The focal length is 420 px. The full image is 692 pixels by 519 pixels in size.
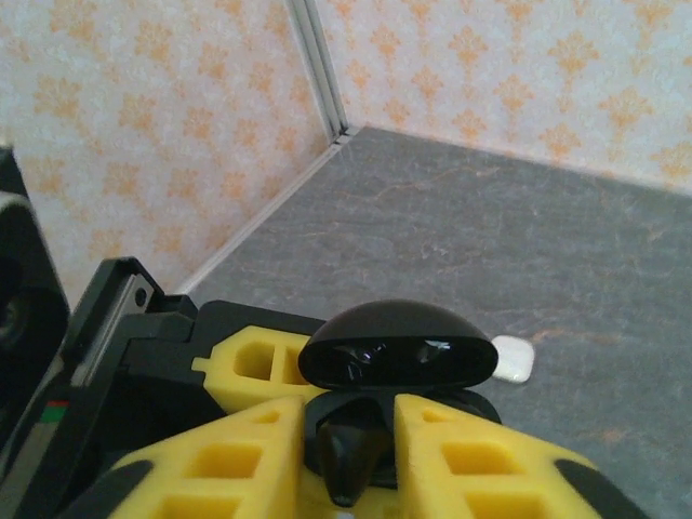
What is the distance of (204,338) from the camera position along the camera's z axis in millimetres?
111

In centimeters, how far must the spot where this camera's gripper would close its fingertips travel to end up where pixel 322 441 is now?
1.0

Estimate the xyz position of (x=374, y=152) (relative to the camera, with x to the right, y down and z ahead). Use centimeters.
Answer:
(4.3, -18.4, 75.4)

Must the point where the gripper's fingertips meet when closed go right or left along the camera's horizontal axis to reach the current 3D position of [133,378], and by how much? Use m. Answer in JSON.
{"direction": "left", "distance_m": 0.054}

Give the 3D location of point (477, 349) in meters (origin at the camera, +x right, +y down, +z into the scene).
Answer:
(0.030, 0.022, 0.099)

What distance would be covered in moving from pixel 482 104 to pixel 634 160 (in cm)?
22.1

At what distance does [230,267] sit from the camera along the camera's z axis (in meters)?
0.646

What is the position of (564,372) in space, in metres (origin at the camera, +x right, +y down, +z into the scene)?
(0.217, 0.118, 0.424)

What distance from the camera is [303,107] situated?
2.633ft

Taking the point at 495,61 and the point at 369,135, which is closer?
the point at 495,61

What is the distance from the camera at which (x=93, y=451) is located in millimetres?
95

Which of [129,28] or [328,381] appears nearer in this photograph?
[328,381]

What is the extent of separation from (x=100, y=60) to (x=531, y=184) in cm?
59.7

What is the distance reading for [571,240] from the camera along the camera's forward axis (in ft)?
1.733

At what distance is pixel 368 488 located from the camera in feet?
0.309

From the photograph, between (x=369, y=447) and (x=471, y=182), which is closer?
(x=369, y=447)

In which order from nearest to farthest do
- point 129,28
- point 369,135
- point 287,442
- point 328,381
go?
point 287,442, point 328,381, point 129,28, point 369,135

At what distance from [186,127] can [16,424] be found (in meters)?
0.610

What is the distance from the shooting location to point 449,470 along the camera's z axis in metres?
0.062

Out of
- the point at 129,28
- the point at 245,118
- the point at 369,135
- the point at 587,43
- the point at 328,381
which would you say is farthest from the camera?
the point at 369,135

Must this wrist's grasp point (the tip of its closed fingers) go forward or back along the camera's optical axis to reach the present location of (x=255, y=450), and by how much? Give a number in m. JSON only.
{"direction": "back", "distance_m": 0.024}

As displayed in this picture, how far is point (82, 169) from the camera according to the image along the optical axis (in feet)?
1.791

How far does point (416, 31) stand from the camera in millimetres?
628

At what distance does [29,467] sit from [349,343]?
2.90 inches

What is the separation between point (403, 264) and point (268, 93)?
0.398 metres

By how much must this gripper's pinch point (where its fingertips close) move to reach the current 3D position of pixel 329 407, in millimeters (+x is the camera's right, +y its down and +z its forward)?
(-6, 2, 10)

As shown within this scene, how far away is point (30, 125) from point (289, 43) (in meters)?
0.419
